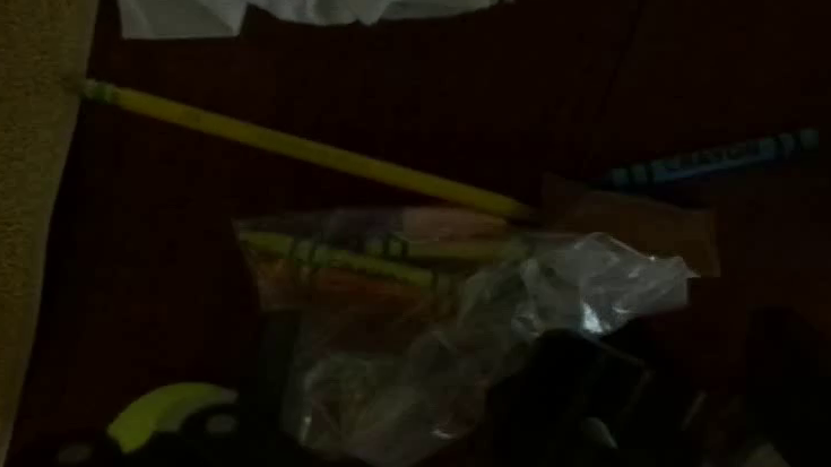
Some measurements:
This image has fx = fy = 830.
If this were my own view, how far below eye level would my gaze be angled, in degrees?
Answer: 76
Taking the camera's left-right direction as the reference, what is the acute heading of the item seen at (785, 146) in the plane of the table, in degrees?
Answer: 10
